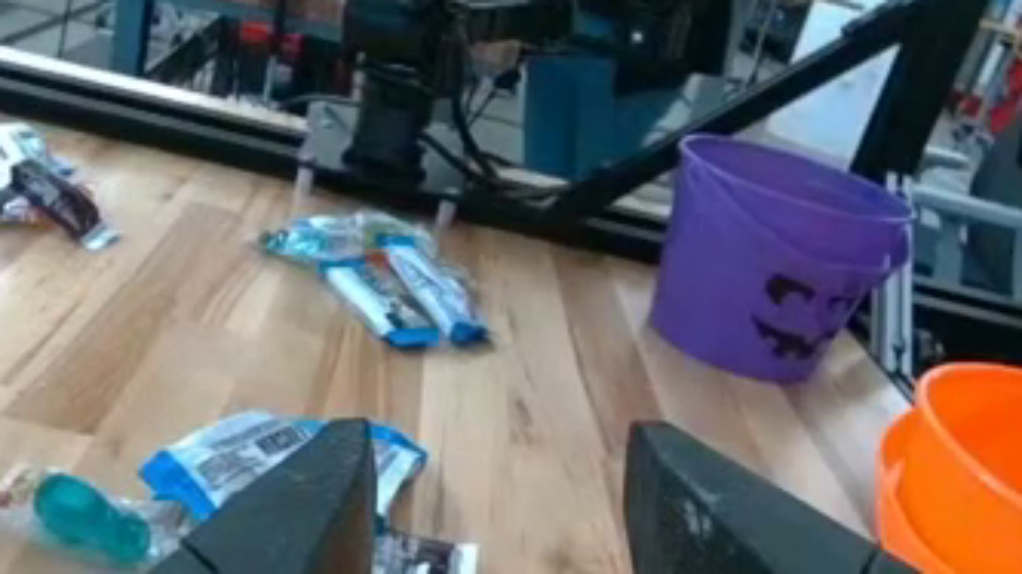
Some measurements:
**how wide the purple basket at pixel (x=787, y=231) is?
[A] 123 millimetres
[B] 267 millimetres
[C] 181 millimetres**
A

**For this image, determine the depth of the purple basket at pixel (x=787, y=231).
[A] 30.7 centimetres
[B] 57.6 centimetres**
B

